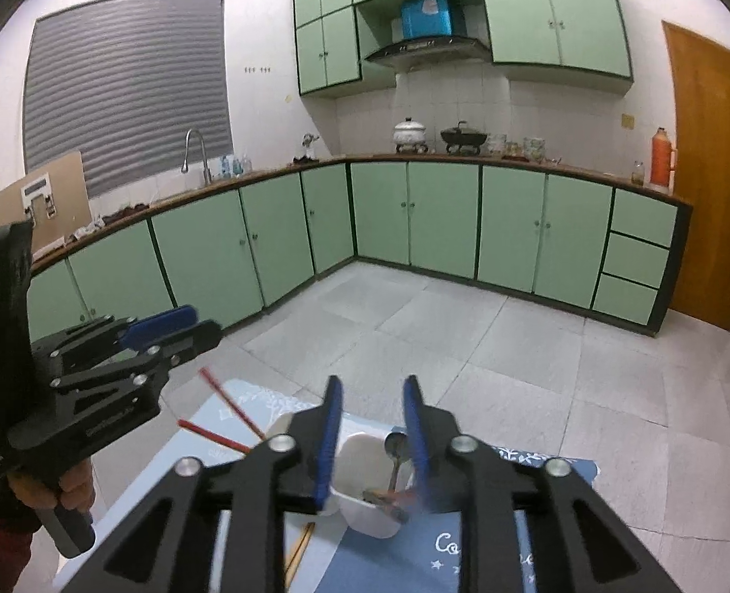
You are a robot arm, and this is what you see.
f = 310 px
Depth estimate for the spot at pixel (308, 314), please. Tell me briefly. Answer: Estimated at 1.75 m.
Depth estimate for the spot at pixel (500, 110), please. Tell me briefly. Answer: Estimated at 1.70 m.
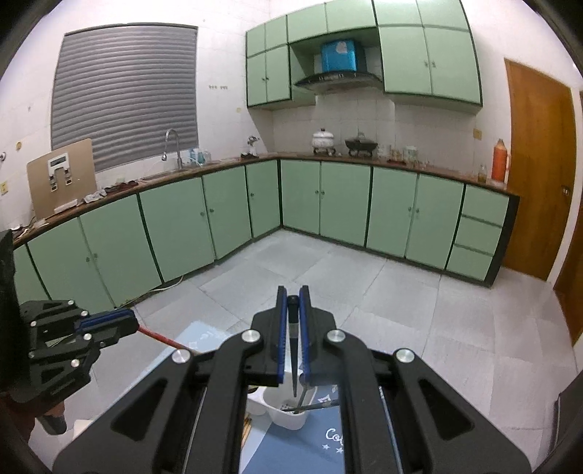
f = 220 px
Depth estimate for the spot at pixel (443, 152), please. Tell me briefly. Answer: Estimated at 1.58 m.
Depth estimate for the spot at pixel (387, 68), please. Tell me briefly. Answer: Estimated at 1.23 m.
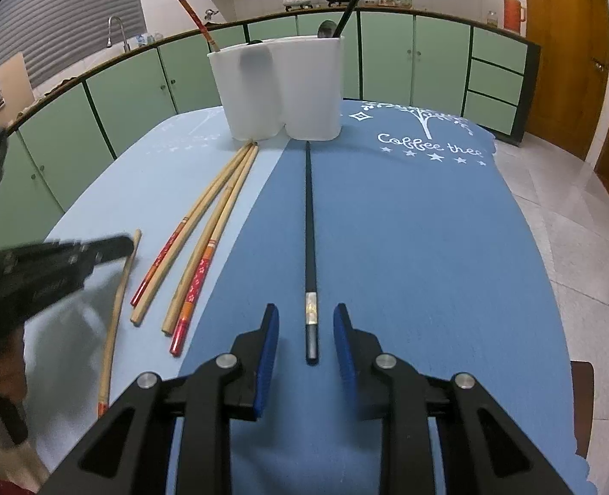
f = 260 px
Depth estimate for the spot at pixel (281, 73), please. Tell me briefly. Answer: Estimated at 0.24 m.
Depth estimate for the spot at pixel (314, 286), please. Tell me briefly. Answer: Estimated at 0.16 m.
